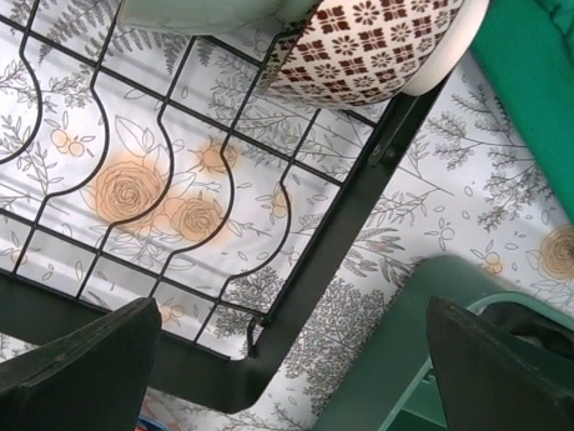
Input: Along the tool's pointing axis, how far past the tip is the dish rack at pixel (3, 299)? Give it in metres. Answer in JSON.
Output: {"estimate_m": 0.063}
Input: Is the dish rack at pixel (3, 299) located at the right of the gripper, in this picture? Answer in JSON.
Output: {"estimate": false}
